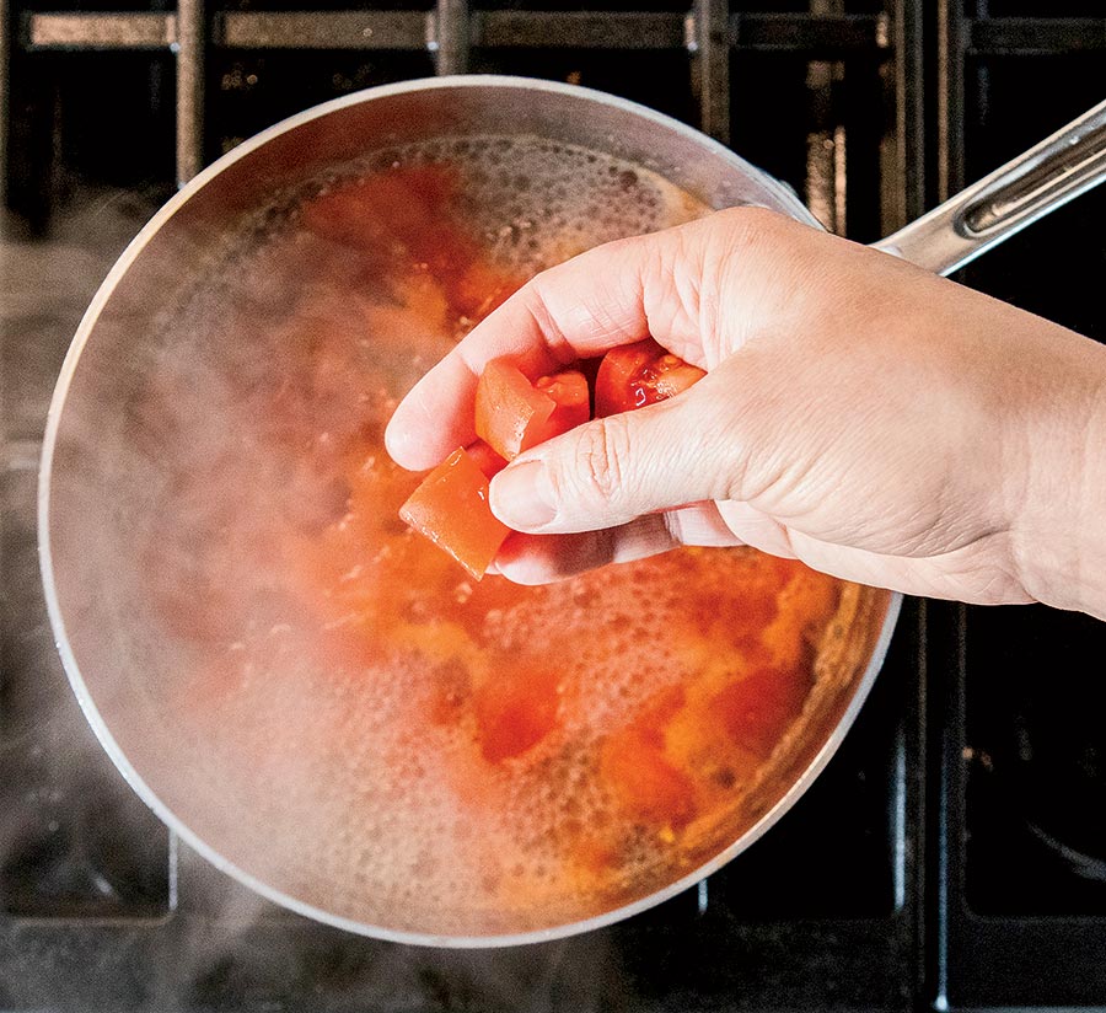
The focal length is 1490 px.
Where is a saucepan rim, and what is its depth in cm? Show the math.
Position in the image: (69, 653)
Endpoints: (272, 130), (524, 942)
Size in the image = √((524 - 272)² + (942 - 130)²) = 850 px
Real size ≈ 21.0 cm
Depth = focal length · real size / size in the image = 1490 · 21.0 / 850 = 36.8 cm
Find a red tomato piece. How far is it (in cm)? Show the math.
Position in the image: (457, 513)
Endpoints: (435, 469), (483, 574)
Size in the image = √((483 - 435)² + (574 - 469)²) = 115 px
Real size ≈ 2.8 cm
Depth = focal length · real size / size in the image = 1490 · 2.8 / 115 = 36.3 cm
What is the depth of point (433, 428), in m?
0.380
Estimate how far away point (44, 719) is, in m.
0.418
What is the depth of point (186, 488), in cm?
39.3
